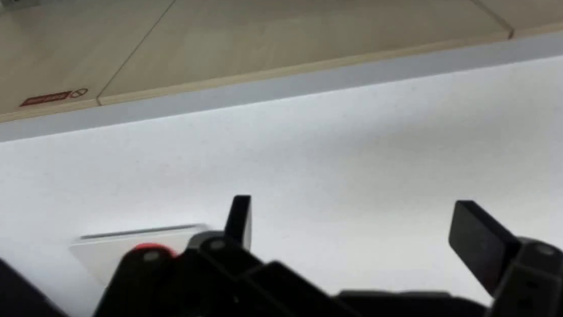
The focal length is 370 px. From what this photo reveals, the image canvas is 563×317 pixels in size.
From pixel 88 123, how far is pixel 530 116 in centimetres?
44.1

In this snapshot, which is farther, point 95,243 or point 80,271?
point 80,271

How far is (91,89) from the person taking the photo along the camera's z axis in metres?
0.503

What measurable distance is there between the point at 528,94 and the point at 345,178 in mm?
189

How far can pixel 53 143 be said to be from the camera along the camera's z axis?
1.312 feet

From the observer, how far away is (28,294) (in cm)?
57.0

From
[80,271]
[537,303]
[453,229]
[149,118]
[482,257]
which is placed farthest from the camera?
[80,271]

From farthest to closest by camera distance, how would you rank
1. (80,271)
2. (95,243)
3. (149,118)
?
(80,271), (95,243), (149,118)

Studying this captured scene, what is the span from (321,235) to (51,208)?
13.40 inches

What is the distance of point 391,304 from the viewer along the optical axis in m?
0.092

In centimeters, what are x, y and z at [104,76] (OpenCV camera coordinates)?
(-24.8, -11.5, 52.8)

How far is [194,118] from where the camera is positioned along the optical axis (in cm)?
37.2

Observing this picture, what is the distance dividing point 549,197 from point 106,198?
1.695ft

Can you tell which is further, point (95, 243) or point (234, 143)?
point (95, 243)

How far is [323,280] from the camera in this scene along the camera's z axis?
0.548 m

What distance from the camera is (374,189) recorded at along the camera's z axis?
0.422m

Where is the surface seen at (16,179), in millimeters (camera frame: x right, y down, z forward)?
(-309, 25, 437)

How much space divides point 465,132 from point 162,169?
32.1 cm

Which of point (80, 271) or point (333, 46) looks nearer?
point (333, 46)

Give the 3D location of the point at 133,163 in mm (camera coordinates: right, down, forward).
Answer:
(-163, 5, 410)

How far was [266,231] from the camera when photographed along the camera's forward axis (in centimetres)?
47.7

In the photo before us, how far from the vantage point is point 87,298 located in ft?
2.010

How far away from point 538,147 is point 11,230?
643 millimetres
